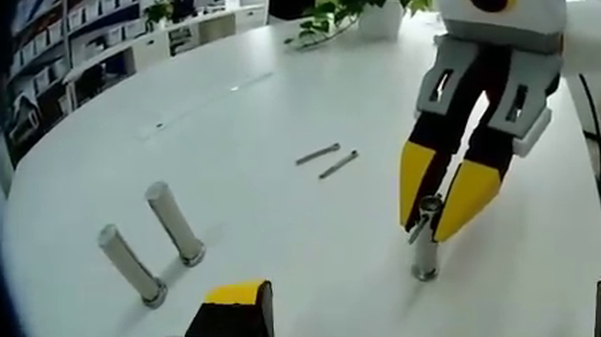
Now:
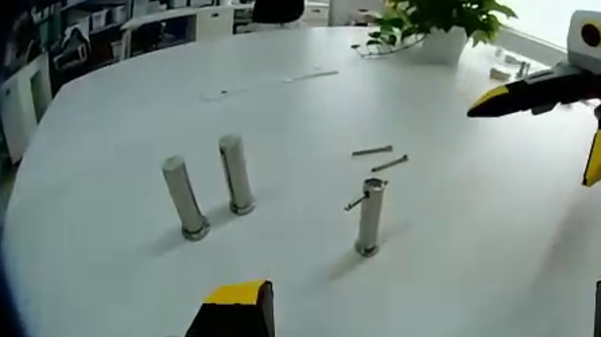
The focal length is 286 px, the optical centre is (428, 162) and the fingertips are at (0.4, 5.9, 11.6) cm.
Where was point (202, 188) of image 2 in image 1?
[147, 250]
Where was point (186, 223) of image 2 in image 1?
[143, 292]
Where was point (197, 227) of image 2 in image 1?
[154, 292]
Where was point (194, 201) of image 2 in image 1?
[142, 267]
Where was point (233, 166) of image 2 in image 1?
[168, 216]
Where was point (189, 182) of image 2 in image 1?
[130, 250]
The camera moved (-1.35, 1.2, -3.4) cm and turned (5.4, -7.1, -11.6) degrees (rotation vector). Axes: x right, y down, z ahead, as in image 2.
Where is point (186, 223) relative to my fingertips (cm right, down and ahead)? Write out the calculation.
In image 1: (143, 292)
Lens distortion: too large to triangulate
Estimated depth ≈ 15.4 cm
Right of the camera ≈ -18.3 cm
Down from the camera ≈ 4.6 cm
Offset = (right, down, depth) − fingertips = (-18.3, 4.6, 15.4) − (0.4, 5.9, 11.6) = (-18.7, -1.3, 3.8) cm
Would closing now pinch that exact spot? no
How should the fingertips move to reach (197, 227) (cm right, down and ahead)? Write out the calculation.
In image 1: (154, 292)
Lens distortion: too large to triangulate
Estimated depth ≈ 16.3 cm
Right of the camera ≈ -17.9 cm
Down from the camera ≈ 5.0 cm
Offset = (right, down, depth) − fingertips = (-17.9, 5.0, 16.3) − (0.4, 5.9, 11.6) = (-18.3, -0.9, 4.7) cm
Would closing now pinch that exact spot? no
